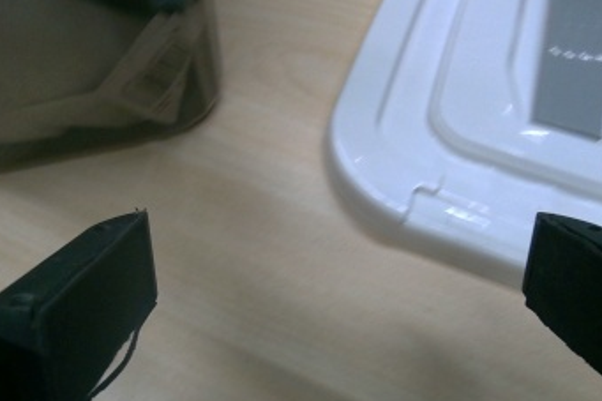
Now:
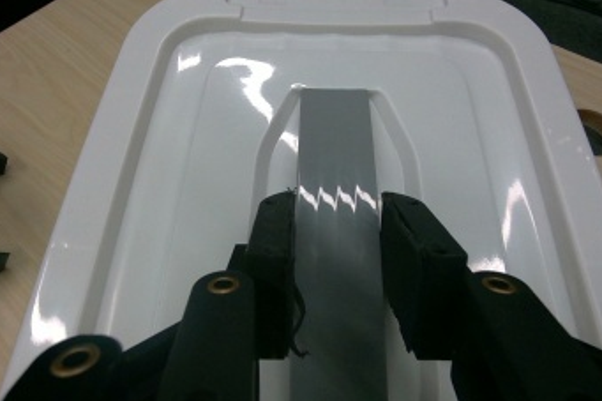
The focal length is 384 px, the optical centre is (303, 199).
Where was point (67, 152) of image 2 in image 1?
out of view
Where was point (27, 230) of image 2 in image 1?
out of view
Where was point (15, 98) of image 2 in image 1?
out of view
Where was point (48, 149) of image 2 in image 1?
out of view
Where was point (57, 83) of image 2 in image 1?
out of view
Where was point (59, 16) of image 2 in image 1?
out of view
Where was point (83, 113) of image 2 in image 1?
out of view
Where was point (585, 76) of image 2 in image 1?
out of view
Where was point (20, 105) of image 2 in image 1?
out of view
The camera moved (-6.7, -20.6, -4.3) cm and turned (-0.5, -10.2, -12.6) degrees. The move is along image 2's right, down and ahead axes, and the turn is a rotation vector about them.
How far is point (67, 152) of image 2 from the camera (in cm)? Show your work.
Match in image 1: out of view, so can't triangulate
Depth: about 33.7 cm
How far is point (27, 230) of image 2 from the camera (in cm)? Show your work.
Match in image 1: out of view, so can't triangulate
Depth: about 30.2 cm
